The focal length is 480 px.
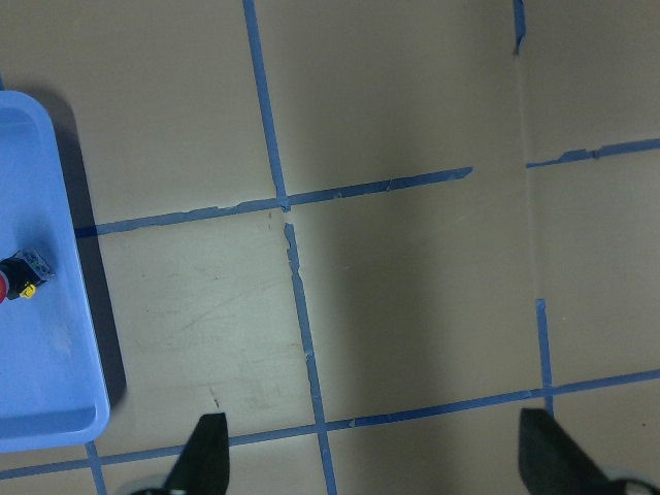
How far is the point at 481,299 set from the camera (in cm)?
48.1

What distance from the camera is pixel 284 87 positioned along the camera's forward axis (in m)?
0.44

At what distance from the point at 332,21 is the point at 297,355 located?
0.32 m

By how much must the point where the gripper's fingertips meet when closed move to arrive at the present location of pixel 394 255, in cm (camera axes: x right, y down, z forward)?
(4.8, -5.2, 31.1)

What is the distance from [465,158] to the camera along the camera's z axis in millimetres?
458

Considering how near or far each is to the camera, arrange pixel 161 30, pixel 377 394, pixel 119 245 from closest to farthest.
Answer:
pixel 161 30, pixel 119 245, pixel 377 394

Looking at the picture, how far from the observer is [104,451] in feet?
1.62

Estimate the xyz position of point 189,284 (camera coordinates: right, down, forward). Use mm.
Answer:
(-141, 34, 469)

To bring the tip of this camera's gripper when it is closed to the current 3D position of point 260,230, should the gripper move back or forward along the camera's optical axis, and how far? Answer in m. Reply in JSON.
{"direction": "forward", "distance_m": 0.303}

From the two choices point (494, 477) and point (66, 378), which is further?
point (494, 477)

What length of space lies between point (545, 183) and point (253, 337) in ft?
1.06

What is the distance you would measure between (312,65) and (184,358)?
0.31 meters

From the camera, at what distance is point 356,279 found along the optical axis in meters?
0.47

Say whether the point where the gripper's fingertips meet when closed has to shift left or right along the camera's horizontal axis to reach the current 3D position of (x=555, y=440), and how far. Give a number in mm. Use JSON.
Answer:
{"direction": "right", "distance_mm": 45}

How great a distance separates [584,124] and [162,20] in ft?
1.32

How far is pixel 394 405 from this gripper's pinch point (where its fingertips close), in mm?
356

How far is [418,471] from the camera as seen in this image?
510mm

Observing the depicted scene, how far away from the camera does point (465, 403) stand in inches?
19.64

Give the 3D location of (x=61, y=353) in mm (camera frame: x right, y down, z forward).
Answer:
(-270, 103, 475)

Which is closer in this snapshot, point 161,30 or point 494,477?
point 161,30

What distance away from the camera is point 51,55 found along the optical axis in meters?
0.43

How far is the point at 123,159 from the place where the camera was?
0.45 meters

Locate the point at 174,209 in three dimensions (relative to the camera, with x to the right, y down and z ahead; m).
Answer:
(-0.151, -0.038, 0.457)

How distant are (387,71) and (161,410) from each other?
0.40 m

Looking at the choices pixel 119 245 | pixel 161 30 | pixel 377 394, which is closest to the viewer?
pixel 161 30

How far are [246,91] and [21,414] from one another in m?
0.40
